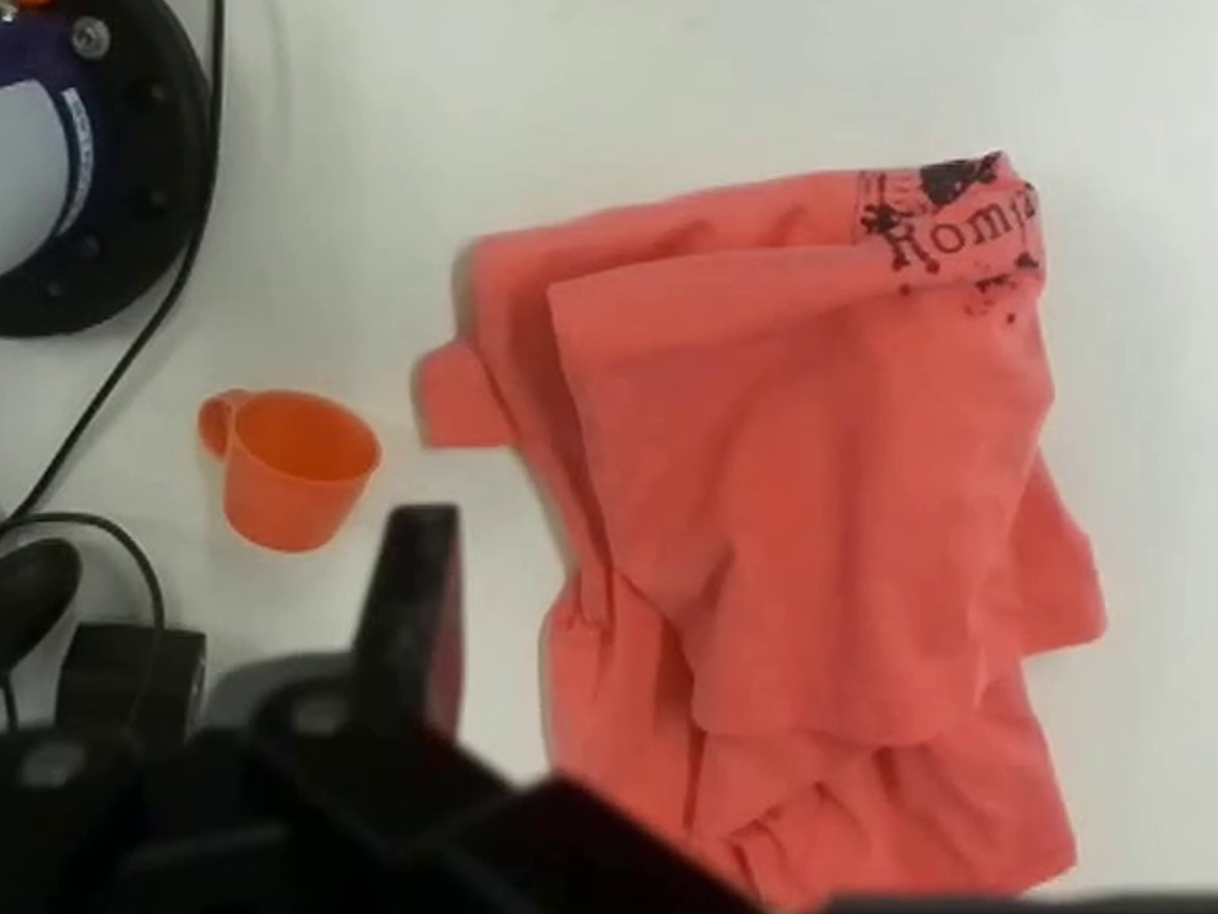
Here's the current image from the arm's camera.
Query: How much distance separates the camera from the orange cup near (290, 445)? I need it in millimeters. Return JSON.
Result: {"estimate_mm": 590}
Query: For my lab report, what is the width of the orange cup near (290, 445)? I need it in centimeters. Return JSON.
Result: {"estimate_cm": 5.7}
